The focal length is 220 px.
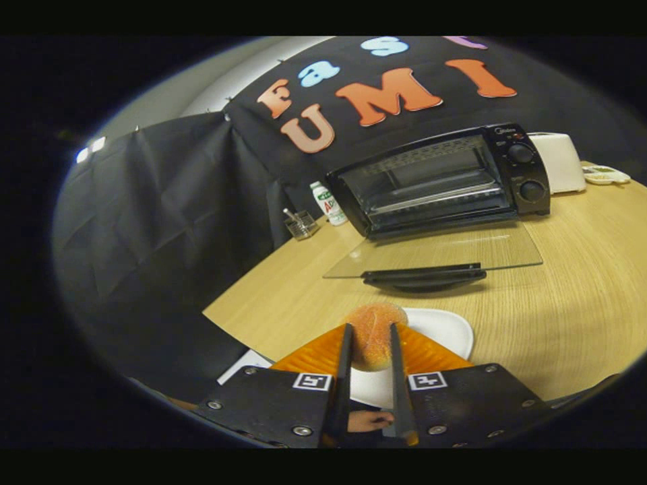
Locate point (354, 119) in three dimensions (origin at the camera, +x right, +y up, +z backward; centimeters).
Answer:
(6.6, 58.9, -64.1)

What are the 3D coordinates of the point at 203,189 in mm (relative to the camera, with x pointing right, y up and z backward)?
(-584, 325, -898)

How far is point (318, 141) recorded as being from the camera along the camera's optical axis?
808mm

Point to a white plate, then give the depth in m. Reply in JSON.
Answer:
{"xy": [447, 330], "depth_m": 0.150}

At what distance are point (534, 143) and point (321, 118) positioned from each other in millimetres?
774

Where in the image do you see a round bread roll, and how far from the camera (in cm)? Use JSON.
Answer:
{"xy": [373, 335], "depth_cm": 11.9}

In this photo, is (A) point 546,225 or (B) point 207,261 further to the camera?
(B) point 207,261

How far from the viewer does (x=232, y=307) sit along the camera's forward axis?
1.516 ft

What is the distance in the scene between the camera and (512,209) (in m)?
0.218

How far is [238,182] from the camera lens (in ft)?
3.360

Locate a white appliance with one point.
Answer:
(561,162)

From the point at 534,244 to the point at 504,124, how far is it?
7.99 inches

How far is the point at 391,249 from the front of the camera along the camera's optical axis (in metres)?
0.342

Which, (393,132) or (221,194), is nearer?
(393,132)

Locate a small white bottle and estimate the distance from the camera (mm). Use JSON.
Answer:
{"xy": [327, 202], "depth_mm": 610}

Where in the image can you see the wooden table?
(595, 283)

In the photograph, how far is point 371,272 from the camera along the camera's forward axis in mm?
252

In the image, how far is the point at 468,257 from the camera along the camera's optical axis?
0.224 metres

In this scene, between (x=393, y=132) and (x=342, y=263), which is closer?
(x=342, y=263)

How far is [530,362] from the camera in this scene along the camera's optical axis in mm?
74

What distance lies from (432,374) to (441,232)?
303 mm

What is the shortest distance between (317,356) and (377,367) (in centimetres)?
4.3

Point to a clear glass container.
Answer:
(300, 224)
